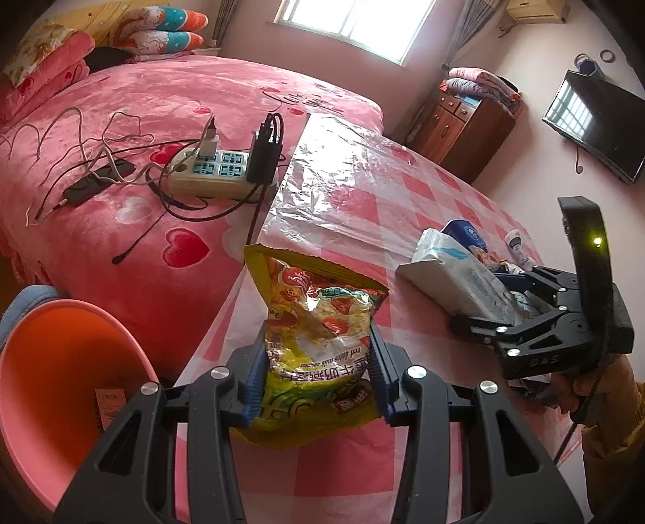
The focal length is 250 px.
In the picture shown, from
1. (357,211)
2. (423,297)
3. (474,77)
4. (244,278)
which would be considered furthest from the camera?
(474,77)

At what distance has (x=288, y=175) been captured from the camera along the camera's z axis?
23.5 centimetres

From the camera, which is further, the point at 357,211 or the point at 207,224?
the point at 207,224

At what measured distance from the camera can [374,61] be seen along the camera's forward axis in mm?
1811

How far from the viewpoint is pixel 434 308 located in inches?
7.38

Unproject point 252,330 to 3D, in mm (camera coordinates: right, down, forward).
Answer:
(-36, 36, 127)

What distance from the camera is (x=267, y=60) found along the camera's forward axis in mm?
1912

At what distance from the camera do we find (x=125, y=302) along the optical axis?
193mm

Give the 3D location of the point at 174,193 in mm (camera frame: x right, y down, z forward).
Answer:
(-202, -97, 294)

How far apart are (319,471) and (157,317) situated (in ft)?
0.64

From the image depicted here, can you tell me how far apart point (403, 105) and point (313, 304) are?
2.72 metres

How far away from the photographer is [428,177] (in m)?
0.39

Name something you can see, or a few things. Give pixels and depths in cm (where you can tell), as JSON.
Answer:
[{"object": "orange bin", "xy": [61, 383]}, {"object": "yellow snack bag", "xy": [319, 343], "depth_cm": 9.9}, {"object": "bed", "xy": [161, 101], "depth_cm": 50.0}]

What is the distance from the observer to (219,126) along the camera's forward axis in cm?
47.0

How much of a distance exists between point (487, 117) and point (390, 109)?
4.228ft

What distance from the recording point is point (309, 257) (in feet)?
0.41

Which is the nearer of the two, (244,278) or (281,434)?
(281,434)

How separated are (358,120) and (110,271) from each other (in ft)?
2.85
